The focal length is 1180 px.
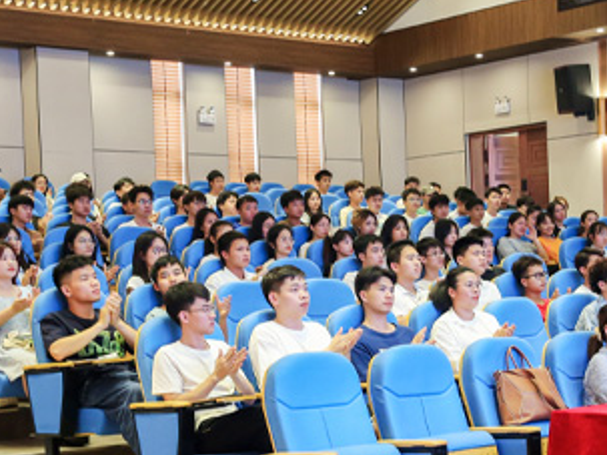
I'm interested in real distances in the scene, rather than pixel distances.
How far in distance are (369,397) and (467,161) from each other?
423 inches

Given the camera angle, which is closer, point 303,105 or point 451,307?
point 451,307

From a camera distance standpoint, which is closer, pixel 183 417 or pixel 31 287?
pixel 183 417

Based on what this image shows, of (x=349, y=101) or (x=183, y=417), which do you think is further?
(x=349, y=101)

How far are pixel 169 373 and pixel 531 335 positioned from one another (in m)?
1.91

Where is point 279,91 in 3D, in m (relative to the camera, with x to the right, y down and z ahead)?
(-0.30, -1.71, 14.80)

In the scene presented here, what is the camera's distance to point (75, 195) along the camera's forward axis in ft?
26.9

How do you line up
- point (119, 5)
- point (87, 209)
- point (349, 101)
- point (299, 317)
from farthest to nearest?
point (349, 101) > point (119, 5) > point (87, 209) > point (299, 317)

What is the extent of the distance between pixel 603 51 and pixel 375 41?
3.14 metres

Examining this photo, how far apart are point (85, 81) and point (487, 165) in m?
5.14

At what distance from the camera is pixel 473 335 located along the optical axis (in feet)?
16.8

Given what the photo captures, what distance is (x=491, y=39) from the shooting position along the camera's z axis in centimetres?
1378

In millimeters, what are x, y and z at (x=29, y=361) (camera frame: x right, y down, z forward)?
(-1165, 570, 5056)

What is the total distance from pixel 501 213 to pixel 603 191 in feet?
10.5

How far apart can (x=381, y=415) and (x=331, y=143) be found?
11.2 meters

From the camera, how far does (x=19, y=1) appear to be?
39.8 feet

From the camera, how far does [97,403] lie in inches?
181

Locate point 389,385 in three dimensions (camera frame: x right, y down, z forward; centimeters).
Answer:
(31, 57, 428)

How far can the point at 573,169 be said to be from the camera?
13.7m

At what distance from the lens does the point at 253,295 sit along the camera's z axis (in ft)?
18.4

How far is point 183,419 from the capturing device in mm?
4063

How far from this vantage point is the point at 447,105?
49.6 ft

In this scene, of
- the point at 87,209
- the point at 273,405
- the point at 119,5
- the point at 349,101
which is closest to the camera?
the point at 273,405
